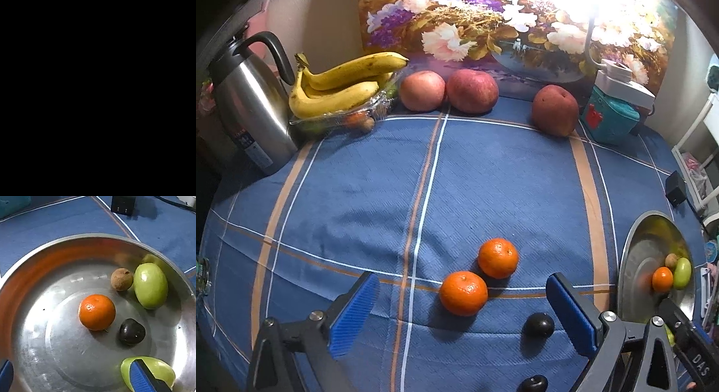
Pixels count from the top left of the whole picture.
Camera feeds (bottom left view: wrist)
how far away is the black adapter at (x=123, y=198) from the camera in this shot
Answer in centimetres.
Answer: Roughly 26.6 cm from the viewpoint.
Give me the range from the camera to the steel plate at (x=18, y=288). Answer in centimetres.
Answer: It's about 18.8 cm away.
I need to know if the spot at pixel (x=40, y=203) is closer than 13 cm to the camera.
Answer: no
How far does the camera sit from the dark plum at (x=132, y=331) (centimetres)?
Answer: 17.4 cm.
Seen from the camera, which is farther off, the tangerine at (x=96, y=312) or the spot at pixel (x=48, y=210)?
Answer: The farther one is the spot at pixel (x=48, y=210).
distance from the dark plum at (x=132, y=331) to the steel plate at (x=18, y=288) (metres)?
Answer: Around 0.131 m.
